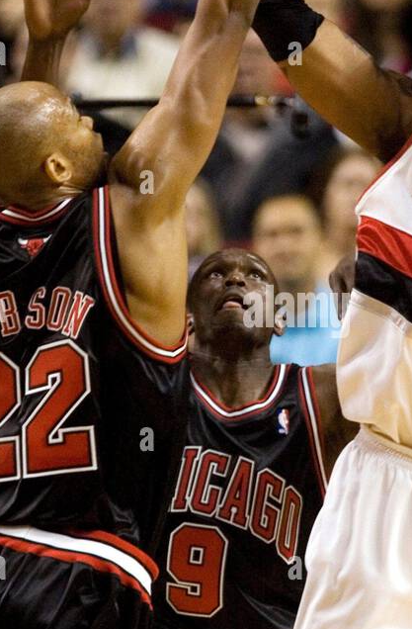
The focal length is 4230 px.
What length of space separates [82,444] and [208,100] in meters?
0.81

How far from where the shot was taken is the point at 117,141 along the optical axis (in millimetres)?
11904

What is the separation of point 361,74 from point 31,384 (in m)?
0.97

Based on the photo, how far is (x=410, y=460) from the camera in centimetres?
866

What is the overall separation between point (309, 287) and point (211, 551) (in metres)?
3.51

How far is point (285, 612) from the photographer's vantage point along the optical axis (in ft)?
33.1

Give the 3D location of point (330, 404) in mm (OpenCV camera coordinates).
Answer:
(301, 216, 10197)

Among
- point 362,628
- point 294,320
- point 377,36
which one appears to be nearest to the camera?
point 362,628

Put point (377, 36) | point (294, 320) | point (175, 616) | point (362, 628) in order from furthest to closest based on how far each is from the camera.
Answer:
point (377, 36) > point (294, 320) > point (175, 616) > point (362, 628)

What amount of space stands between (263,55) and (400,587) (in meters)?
6.76

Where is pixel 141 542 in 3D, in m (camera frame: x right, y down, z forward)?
(-0.13, 0.47, 8.80)

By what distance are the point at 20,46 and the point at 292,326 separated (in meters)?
3.86

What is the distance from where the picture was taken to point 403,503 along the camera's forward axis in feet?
28.1

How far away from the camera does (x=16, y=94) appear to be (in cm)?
891

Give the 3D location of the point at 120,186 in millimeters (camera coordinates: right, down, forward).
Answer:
(-180, -268, 8845)

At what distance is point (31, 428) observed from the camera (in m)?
8.71

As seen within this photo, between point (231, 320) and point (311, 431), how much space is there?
1.10ft

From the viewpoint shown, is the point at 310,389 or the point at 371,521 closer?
the point at 371,521

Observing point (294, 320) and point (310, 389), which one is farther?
point (294, 320)

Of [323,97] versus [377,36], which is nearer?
[323,97]

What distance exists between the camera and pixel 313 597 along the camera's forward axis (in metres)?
8.59

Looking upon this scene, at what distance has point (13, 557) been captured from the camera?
865cm

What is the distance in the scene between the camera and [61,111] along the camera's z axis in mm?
8943
